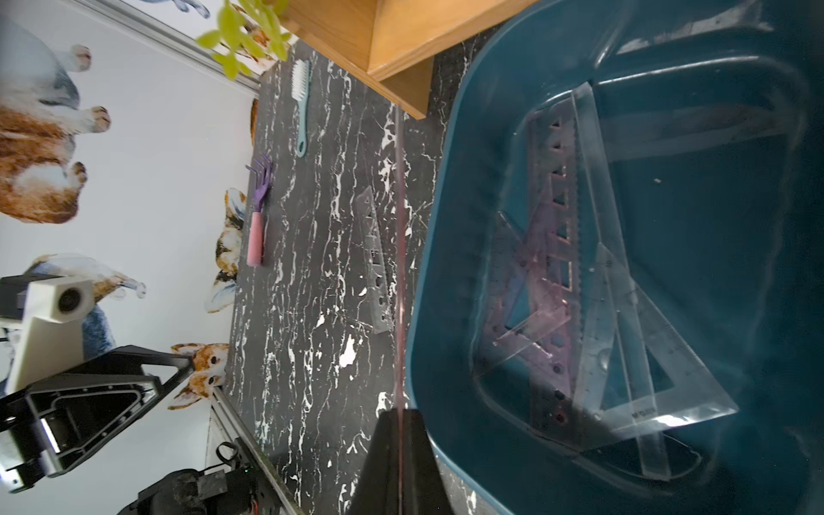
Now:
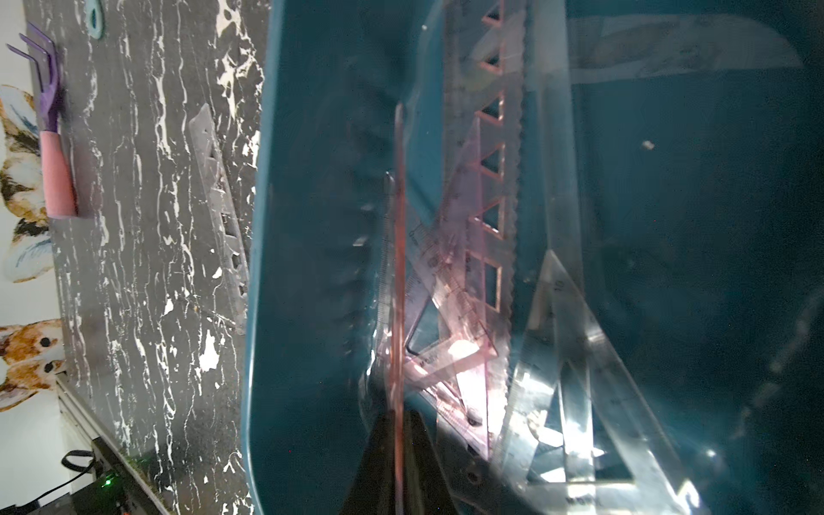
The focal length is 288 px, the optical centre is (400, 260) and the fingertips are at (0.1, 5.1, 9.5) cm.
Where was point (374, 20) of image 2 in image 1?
[487, 132]
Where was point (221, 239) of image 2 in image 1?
[369, 268]
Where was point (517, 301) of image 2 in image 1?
[583, 282]
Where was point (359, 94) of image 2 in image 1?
[478, 167]
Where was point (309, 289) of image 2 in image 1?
[448, 273]
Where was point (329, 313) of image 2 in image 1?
[458, 292]
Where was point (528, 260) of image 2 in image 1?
[588, 255]
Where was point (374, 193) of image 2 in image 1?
[484, 224]
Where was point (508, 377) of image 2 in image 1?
[581, 335]
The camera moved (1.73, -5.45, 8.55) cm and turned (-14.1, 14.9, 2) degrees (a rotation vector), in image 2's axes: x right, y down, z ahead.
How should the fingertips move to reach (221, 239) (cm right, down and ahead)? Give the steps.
In image 1: (369, 268)
Lens distortion: small
Corrected for the turn = (369, 268) rotated by (14.1, -14.9, -2) degrees = (286, 196)
Parallax in x = 286 - 221 = 65 px
Pixels from centre = 286 - 400 = -114 px
Depth = (focal length * move right - pixels from centre * move ahead) / parallax = (288 * 1.73 - (-114) * 8.55) / 65 = (498.24 - (-974.7)) / 65 = 1472.94 / 65 = 22.7 cm
Right of the camera: about -14.1 cm
Down from the camera: about -1.5 cm
From the fingertips = (right, down, depth) - fingertips = (-14.1, -1.5, 22.7) - (0.1, 5.1, 9.5) = (-14.2, -6.6, 13.2) cm
Is that point where the fingertips would close? no
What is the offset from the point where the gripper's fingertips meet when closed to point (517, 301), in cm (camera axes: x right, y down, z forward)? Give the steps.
In image 1: (583, 282)
Lens distortion: small
Corrected for the turn = (583, 282) rotated by (14.1, -14.9, -2) degrees = (492, 207)
Parallax in y = 207 - 301 = -94 px
Pixels from centre = 207 - 260 = -53 px
Depth = (focal length * move down - pixels from centre * move ahead) / parallax = (288 * (-5.45) - (-53) * 8.55) / (-94) = (-1569.6 - (-453.15)) / (-94) = -1116.45 / (-94) = 11.9 cm
Right of the camera = (x - centre x) * depth / focal length = (517 - 400) * 11.9 / 288 = 4.8 cm
Down from the camera = (y - centre y) * depth / focal length = (301 - 260) * 11.9 / 288 = 1.7 cm
From the fingertips = (right, down, depth) - fingertips = (4.8, 1.7, 11.9) - (0.1, 5.1, 9.5) = (4.7, -3.4, 2.4) cm
Is that point where the fingertips would close? no
